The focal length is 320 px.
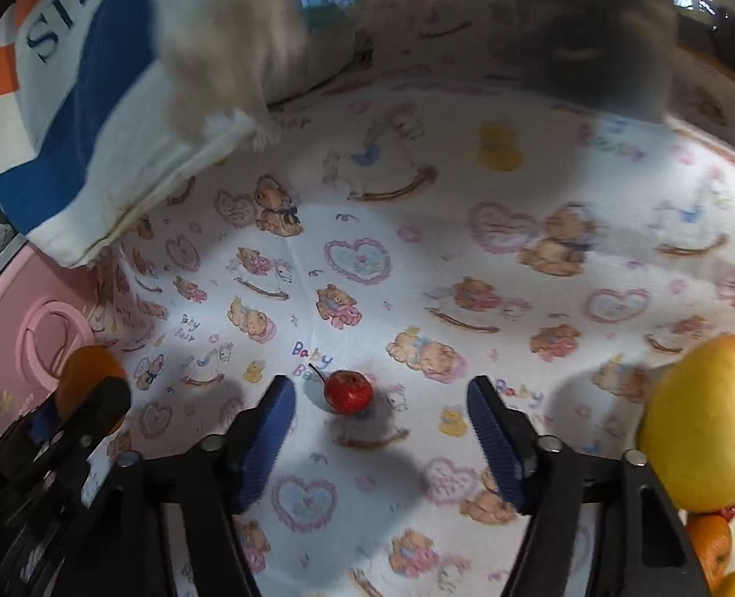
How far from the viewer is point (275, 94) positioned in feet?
0.43

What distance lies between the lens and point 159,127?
0.262 ft

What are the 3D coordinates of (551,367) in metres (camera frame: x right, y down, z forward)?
(0.109, 0.041, 0.161)

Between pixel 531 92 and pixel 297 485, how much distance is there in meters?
0.21

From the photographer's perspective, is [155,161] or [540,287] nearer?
[155,161]

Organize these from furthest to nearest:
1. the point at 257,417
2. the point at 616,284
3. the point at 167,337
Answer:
the point at 167,337
the point at 616,284
the point at 257,417

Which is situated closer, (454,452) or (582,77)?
(582,77)

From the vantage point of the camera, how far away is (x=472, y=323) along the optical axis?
6.50 inches

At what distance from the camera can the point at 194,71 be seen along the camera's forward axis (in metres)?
0.07

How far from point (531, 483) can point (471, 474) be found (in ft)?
0.28

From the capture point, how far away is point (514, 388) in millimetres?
163

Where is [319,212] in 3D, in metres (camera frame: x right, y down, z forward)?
(-0.023, -0.040, 0.142)

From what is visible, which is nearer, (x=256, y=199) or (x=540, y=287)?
(x=540, y=287)

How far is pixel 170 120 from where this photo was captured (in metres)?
0.08

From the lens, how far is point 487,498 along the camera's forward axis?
0.12m

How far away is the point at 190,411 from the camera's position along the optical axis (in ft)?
0.60

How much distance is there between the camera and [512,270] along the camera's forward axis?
0.13m

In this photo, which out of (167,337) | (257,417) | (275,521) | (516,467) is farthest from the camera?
(167,337)

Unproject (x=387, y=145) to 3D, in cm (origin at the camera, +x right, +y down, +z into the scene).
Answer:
(0.7, -5.7, 10.7)

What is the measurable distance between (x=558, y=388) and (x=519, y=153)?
0.445ft

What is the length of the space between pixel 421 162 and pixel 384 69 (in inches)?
4.84

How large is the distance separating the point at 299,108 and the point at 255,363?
16.3 cm

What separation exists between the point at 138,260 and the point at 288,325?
0.509 ft
